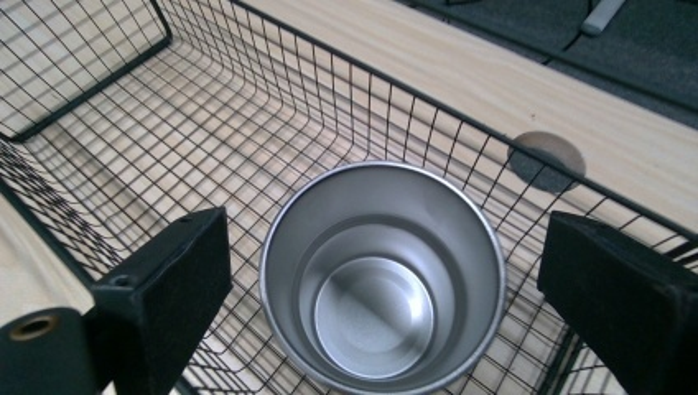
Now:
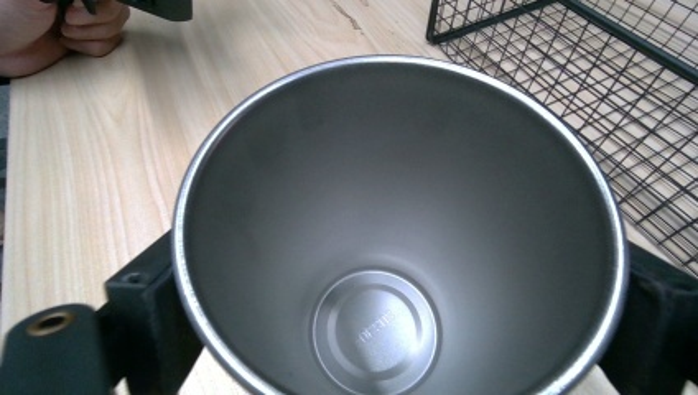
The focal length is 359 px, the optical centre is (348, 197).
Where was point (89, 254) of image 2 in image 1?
out of view
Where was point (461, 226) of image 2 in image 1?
out of view
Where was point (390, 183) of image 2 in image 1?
out of view
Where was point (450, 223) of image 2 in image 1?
out of view
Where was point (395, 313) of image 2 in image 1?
out of view
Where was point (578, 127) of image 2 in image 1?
[157, 200]
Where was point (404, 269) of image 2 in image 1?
out of view
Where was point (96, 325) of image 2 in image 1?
on the gripper
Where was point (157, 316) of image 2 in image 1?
on the gripper
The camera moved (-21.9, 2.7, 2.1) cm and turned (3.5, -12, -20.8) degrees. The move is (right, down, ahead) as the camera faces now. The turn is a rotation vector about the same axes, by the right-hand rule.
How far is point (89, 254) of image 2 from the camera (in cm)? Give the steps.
Match in image 1: out of view, so can't triangulate
Estimated depth ≈ 18.7 cm
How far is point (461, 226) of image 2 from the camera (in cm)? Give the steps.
Match in image 1: out of view, so can't triangulate
Estimated depth ≈ 10.4 cm
